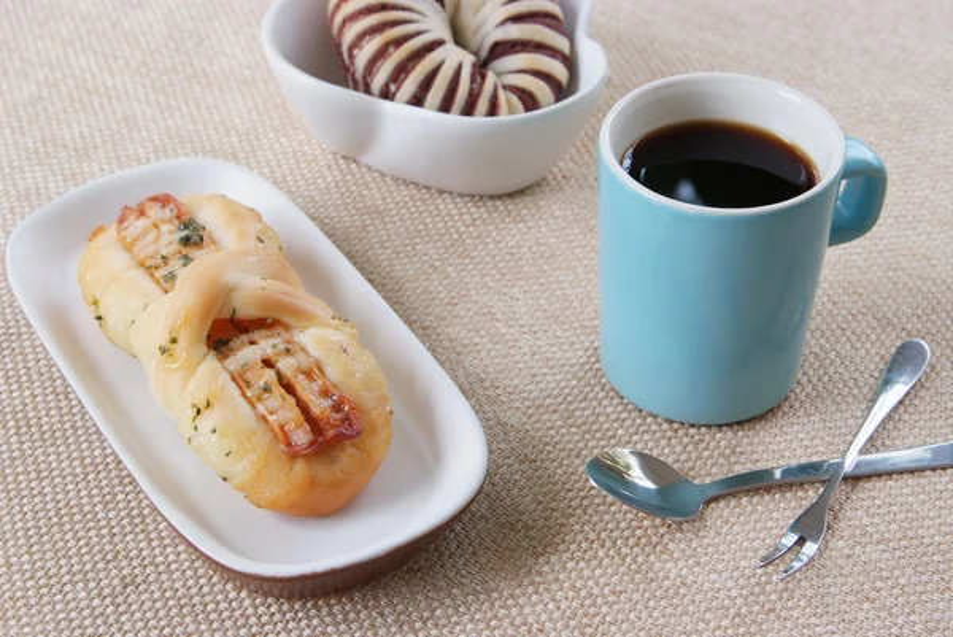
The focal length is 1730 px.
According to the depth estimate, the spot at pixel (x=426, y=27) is sixty-five centimetres from the camera.
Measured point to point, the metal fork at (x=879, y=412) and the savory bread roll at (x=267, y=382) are twenty centimetres apart.
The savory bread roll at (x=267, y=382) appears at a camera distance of fifty-four centimetres.
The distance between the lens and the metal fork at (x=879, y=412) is fifty-seven centimetres.
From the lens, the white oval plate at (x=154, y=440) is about fifty-seven centimetres away.
